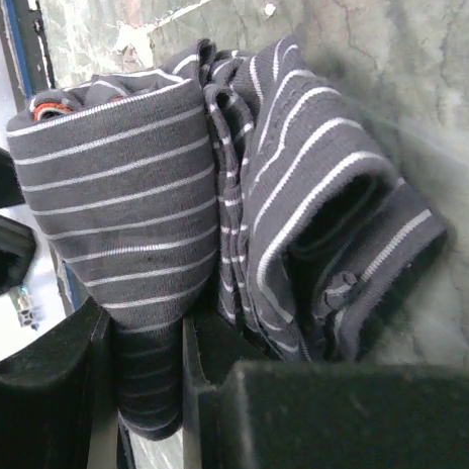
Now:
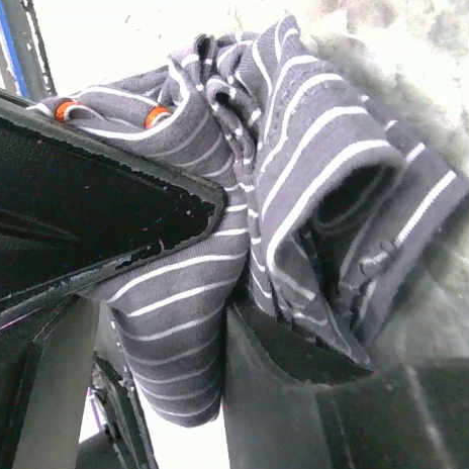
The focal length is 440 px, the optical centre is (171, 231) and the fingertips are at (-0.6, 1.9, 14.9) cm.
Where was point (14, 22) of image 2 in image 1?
[27, 44]
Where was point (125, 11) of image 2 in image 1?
[124, 42]
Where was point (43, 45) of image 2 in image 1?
[51, 67]
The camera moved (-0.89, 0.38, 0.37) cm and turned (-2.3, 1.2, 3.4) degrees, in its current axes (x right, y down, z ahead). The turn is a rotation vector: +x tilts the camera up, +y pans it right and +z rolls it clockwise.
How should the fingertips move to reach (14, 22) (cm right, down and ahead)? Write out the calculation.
Same point in image 1: (27, 44)
Lens distortion: small
Without the rotation = (27, 44) rotated by (2.3, -1.2, -3.4) degrees = (2, 31)
Disparity in x = 2 - 14 = -12 px
Pixels from centre = 2 - 171 = -169 px
Depth = (focal length * move right - pixels from centre * move ahead) / disparity = (440 * (-0.89) - (-169) * 0.37) / (-12) = (-391.6 - (-62.53)) / (-12) = -329.07 / (-12) = 27.4 cm
Right of the camera ~ -9.9 cm
Down from the camera ~ -13.2 cm
Offset = (right, down, depth) - fingertips = (-9.9, -13.2, 27.4) - (-0.6, 1.9, 14.9) = (-9.3, -15.1, 12.5) cm
Between the fingers? no
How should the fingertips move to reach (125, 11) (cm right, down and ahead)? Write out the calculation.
Same point in image 1: (124, 42)
Lens distortion: small
Without the rotation = (124, 42) rotated by (2.3, -1.2, -3.4) degrees = (102, 24)
Disparity in x = 102 - 125 = -23 px
Pixels from centre = 102 - 171 = -69 px
Depth = (focal length * move right - pixels from centre * move ahead) / disparity = (440 * (-0.89) - (-69) * 0.37) / (-23) = (-391.6 - (-25.53)) / (-23) = -366.07 / (-23) = 15.9 cm
Right of the camera = (x - centre x) * depth / focal length = (125 - 171) * 15.9 / 440 = -1.7 cm
Down from the camera = (y - centre y) * depth / focal length = (11 - 231) * 15.9 / 440 = -8.0 cm
Offset = (right, down, depth) - fingertips = (-1.7, -8.0, 15.9) - (-0.6, 1.9, 14.9) = (-1.1, -9.9, 1.0) cm
Between the fingers? no
